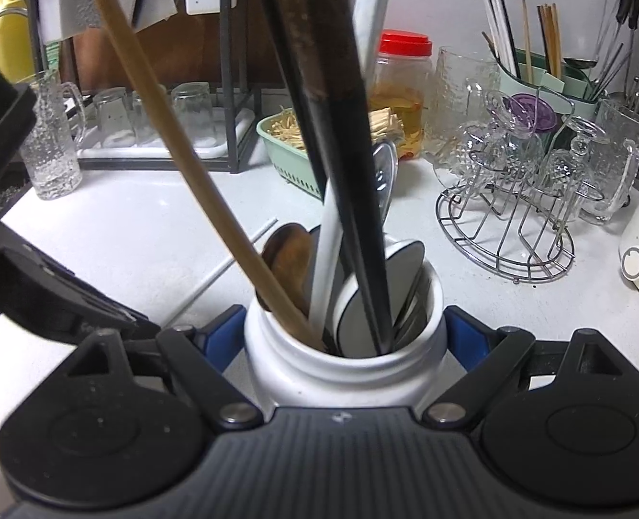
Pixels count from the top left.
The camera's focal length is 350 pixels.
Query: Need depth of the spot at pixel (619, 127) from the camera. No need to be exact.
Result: about 11 inches
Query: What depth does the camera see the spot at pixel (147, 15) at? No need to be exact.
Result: about 12 inches
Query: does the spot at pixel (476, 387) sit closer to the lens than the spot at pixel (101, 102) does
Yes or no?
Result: yes
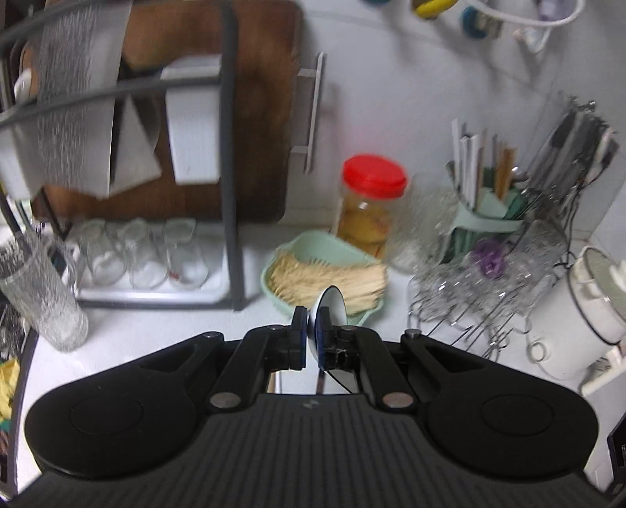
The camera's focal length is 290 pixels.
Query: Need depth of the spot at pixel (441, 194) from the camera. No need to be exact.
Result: about 16 inches
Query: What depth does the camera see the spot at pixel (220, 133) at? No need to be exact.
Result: about 9 inches
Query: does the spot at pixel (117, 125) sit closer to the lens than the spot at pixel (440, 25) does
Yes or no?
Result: yes
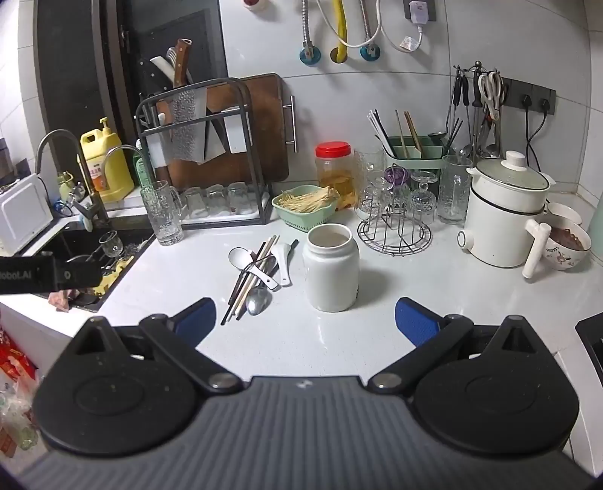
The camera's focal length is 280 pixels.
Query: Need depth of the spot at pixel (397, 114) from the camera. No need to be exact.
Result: about 26 inches
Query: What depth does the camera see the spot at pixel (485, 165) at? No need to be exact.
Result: about 18 inches
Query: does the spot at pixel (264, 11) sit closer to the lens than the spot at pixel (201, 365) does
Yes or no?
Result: no
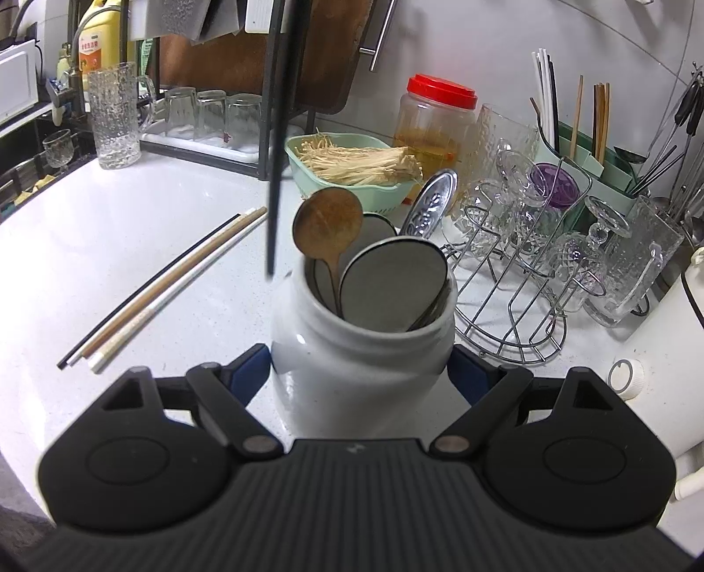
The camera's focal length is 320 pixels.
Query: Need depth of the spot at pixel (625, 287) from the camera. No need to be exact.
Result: about 10 inches
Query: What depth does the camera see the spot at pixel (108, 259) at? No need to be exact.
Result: about 10 inches
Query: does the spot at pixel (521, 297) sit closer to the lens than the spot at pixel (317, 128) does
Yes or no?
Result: yes
